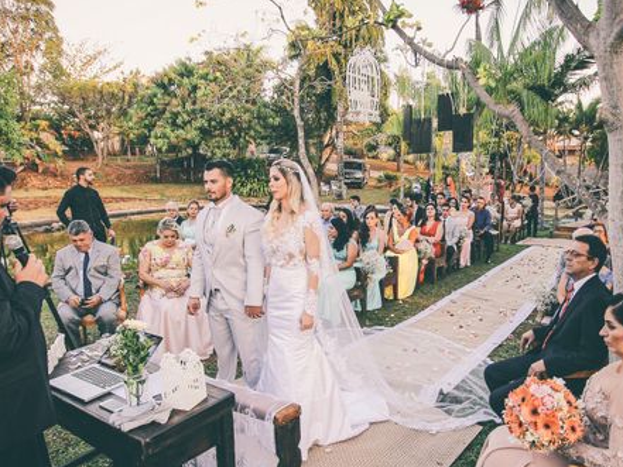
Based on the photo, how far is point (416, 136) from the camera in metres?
13.1

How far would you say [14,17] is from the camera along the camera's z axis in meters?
34.9

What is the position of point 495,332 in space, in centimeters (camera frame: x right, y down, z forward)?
(280, 151, 675)

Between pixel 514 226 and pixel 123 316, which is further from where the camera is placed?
pixel 514 226

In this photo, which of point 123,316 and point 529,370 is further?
point 123,316

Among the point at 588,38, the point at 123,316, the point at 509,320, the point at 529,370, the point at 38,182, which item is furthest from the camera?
the point at 38,182

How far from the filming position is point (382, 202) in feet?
88.4

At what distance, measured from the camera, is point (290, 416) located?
2640 millimetres

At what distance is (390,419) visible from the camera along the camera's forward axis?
430 centimetres

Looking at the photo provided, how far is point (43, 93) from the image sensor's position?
3315cm

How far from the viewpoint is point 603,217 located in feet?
9.16

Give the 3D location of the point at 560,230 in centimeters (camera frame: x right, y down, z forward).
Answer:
(922, -10, 1648)

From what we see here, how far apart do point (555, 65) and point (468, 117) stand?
22.8 ft

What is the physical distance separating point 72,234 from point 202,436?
4081 mm

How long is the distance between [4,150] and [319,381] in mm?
23450

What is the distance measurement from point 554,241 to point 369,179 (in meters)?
21.2

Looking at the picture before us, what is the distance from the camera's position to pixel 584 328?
11.2 feet

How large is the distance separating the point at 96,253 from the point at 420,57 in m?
4.41

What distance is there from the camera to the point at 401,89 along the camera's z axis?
23.4m

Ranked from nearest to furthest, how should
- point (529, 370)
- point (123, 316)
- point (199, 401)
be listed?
point (199, 401)
point (529, 370)
point (123, 316)

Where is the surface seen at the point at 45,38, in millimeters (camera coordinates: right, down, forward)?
(-18481, -13563, 35401)

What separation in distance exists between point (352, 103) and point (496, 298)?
21.7 feet

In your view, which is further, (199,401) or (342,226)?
(342,226)
